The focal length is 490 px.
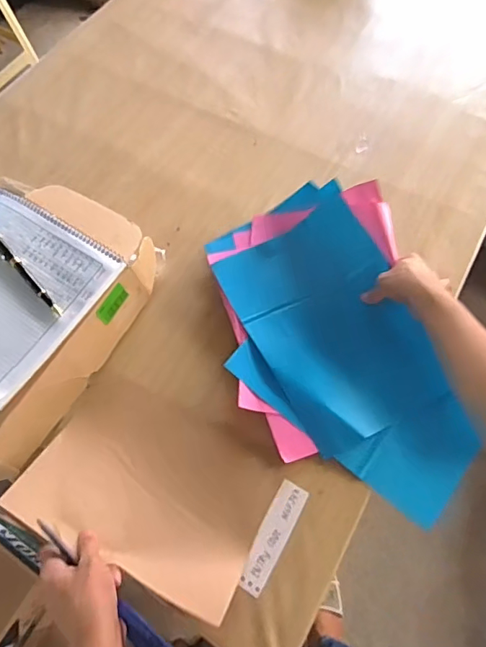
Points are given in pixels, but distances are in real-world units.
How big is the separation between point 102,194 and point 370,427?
0.511 m

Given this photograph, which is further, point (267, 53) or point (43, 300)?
point (267, 53)

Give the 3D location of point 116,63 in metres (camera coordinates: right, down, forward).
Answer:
(-0.247, -0.508, 0.894)

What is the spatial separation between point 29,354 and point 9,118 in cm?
53.0

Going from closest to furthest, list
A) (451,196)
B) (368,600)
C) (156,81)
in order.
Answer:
1. (451,196)
2. (156,81)
3. (368,600)

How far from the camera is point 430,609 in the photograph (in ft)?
4.816

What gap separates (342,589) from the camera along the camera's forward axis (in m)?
1.404

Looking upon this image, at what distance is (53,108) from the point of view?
838 millimetres

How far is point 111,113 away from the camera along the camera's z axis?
2.718 feet

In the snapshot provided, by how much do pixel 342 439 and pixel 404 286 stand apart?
18.7cm

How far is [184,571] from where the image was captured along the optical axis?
0.531 meters

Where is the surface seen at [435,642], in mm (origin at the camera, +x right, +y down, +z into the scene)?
(511, 847, 1453)

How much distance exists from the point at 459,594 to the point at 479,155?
1252mm

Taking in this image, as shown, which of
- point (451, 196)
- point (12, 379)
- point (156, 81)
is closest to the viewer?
point (12, 379)

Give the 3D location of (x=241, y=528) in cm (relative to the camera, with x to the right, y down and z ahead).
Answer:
(-0.4, 22.0, 56.2)

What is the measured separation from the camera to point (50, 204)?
63.6cm

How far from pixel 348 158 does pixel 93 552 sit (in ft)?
2.159

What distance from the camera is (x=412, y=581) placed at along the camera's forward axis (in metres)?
1.468

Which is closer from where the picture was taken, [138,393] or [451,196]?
[138,393]

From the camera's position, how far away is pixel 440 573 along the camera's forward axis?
4.889 feet

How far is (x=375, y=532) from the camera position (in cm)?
145.6

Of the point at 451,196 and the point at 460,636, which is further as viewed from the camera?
the point at 460,636

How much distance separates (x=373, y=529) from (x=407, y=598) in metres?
0.195
